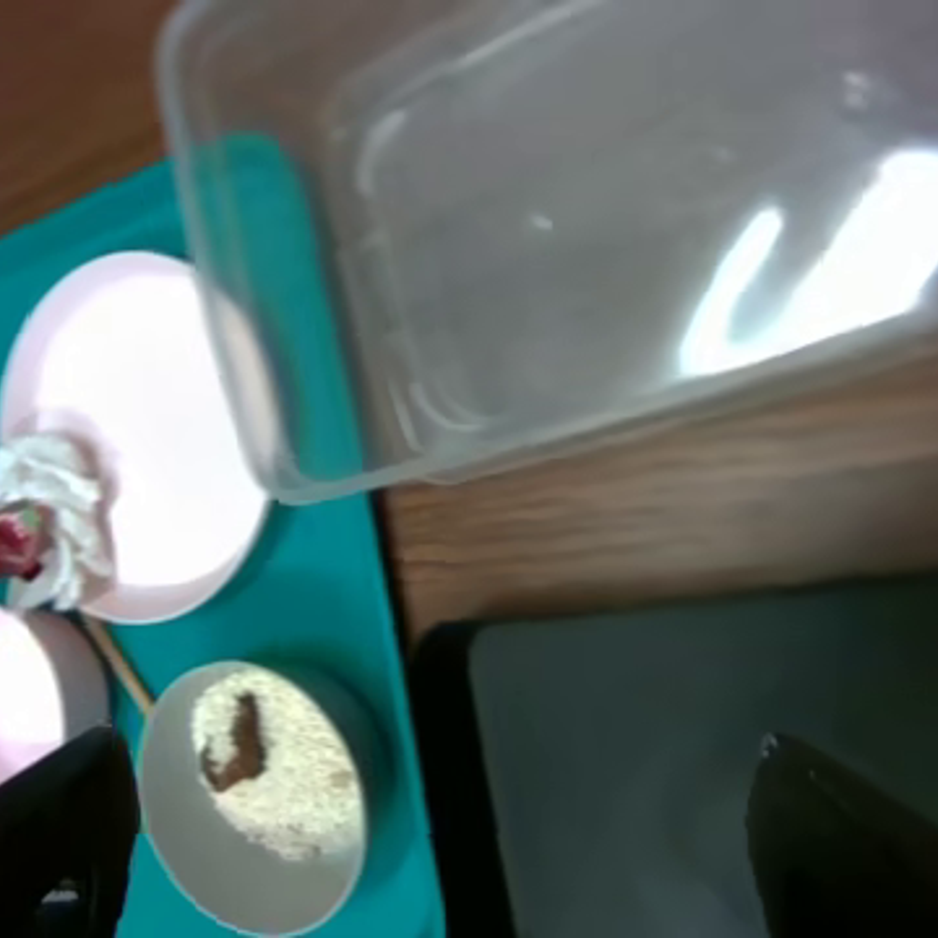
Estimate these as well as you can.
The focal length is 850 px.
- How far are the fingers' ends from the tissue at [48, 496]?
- 391 millimeters.
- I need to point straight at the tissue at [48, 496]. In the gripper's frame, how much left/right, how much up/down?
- Left 202 millimeters / down 122 millimeters.
